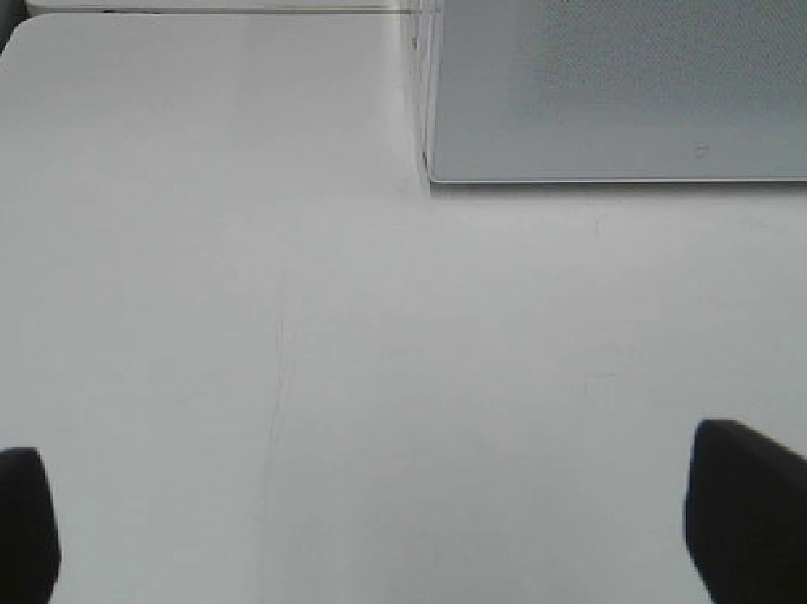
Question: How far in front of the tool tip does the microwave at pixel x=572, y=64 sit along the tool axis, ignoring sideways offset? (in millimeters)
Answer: About 383 millimeters.

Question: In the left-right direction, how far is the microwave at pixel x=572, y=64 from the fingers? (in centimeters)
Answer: 12.2 centimeters to the right.

